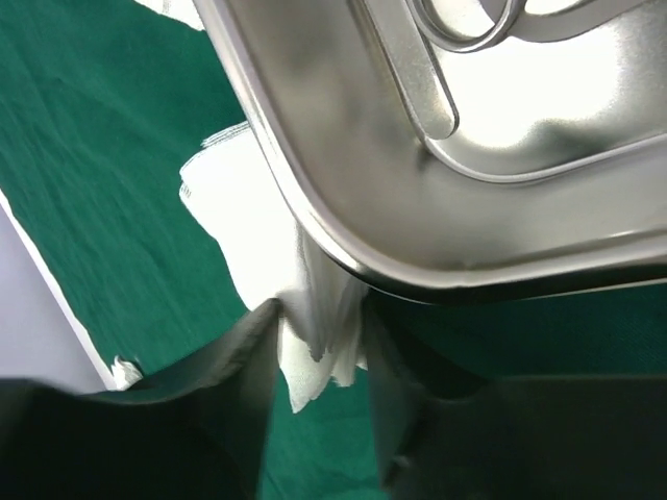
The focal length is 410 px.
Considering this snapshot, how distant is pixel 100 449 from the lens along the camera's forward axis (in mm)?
43

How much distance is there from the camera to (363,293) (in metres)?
0.132

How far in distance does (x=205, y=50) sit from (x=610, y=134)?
0.434ft

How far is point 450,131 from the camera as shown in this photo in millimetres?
101

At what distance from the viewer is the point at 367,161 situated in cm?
9.1

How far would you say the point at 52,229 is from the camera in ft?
1.272

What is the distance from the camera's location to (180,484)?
0.204 ft

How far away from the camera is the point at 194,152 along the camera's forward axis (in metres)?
0.180

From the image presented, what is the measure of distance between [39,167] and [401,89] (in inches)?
13.78

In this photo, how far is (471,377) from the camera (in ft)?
0.252

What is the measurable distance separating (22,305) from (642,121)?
71.5cm

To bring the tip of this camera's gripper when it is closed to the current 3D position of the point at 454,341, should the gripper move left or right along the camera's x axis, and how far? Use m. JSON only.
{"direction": "right", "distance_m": 0.042}

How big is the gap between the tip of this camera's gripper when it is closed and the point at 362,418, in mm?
61

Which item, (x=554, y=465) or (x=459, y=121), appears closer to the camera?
(x=554, y=465)

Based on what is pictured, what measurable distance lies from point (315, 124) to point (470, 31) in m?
0.041

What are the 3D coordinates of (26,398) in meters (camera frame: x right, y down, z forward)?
(-0.025, 0.012, 0.034)

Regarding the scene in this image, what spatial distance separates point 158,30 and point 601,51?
0.155 metres

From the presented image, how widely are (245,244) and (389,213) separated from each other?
0.066m

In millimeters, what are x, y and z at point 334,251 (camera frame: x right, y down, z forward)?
(0, 0, 76)

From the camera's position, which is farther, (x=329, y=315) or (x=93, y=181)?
(x=93, y=181)

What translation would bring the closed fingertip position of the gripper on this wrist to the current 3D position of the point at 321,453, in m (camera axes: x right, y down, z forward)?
(-0.002, 0.085, 0.065)

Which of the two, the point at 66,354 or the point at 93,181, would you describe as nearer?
the point at 93,181

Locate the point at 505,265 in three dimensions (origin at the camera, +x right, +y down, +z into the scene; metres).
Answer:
(0.026, 0.002, 0.062)

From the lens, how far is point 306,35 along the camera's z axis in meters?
0.087

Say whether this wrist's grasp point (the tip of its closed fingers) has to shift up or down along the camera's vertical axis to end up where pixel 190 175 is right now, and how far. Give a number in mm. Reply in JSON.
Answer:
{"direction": "up", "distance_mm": 45}

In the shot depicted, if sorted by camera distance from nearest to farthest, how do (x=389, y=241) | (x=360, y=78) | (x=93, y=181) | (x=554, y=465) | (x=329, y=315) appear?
1. (x=554, y=465)
2. (x=389, y=241)
3. (x=360, y=78)
4. (x=329, y=315)
5. (x=93, y=181)

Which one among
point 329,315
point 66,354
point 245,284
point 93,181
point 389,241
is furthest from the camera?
point 66,354
